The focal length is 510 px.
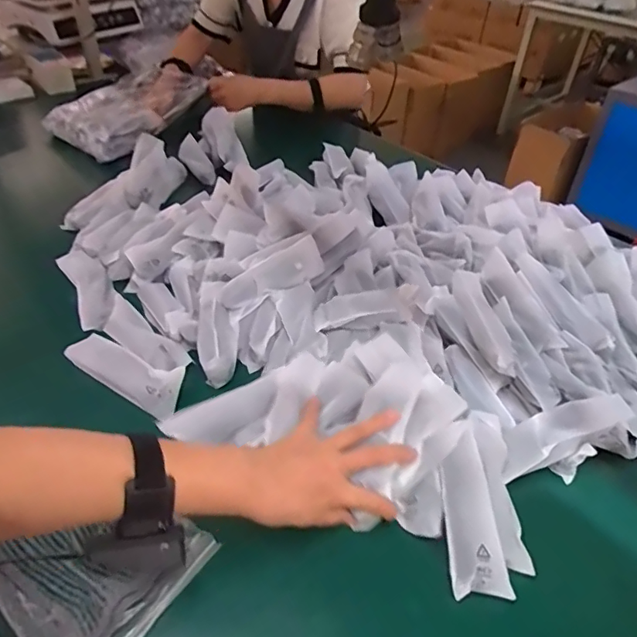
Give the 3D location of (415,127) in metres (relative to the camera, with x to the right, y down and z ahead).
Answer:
(0.483, -0.954, 2.538)

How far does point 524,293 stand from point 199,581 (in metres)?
0.498

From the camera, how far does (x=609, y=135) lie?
187.9 cm

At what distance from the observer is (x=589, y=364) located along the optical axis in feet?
1.957

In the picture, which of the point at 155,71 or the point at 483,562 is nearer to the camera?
the point at 483,562

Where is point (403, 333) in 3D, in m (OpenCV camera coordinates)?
(0.099, 0.017, 0.596)

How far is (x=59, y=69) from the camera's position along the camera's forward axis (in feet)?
4.430

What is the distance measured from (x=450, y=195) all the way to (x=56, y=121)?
832 mm

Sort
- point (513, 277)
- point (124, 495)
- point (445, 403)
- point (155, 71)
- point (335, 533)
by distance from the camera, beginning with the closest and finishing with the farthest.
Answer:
point (124, 495) → point (335, 533) → point (445, 403) → point (513, 277) → point (155, 71)

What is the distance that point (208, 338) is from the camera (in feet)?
2.027

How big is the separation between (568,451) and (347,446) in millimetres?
233

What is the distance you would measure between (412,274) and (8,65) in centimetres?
123.2

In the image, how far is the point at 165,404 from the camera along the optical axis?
55.9 centimetres

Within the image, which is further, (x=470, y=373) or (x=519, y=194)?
(x=519, y=194)

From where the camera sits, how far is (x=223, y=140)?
1.034 meters

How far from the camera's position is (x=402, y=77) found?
2597mm

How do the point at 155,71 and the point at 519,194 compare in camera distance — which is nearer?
the point at 519,194

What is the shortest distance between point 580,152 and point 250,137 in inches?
58.30

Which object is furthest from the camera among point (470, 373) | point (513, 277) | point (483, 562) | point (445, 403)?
point (513, 277)

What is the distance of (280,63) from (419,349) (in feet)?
3.098

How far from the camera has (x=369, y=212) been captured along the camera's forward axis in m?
0.902

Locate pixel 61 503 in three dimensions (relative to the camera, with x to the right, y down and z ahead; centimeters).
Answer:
(-17.2, 12.4, 34.4)

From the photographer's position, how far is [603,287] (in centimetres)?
69.6
